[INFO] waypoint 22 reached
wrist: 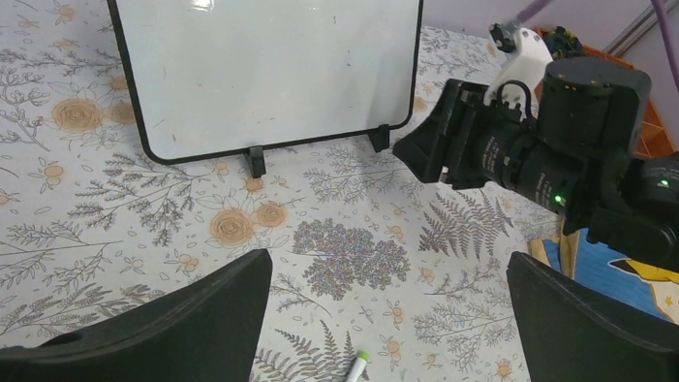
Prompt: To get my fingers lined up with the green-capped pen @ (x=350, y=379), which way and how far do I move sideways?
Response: Left by 40 mm

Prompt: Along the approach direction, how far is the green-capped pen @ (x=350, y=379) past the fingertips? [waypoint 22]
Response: 40 mm

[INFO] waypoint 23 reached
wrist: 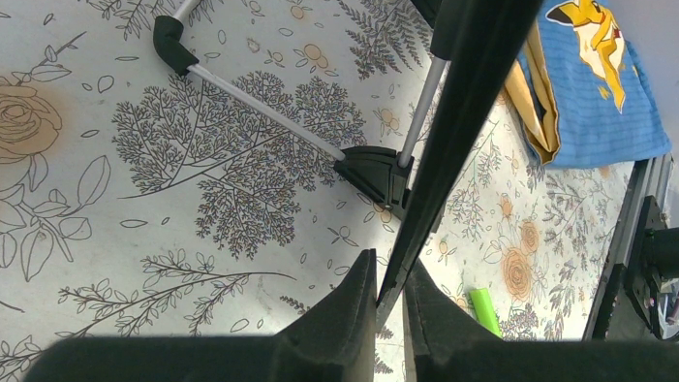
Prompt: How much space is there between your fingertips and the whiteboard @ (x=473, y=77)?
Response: 106 mm

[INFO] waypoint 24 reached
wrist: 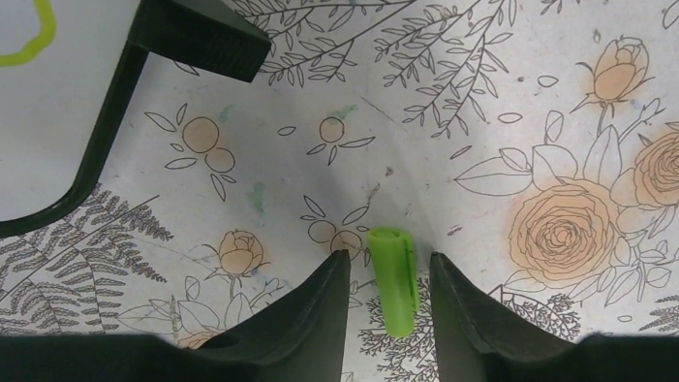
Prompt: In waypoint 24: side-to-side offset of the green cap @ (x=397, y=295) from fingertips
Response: Right by 2 mm

